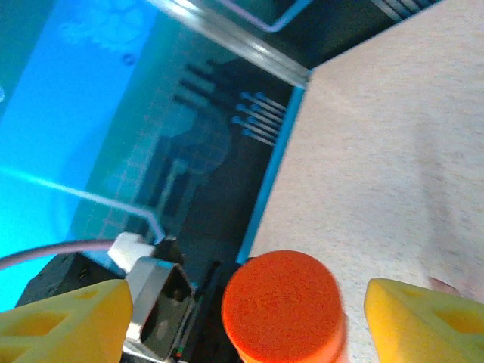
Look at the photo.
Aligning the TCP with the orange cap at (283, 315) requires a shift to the right.
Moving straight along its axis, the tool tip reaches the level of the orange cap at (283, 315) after 0.01 metres.
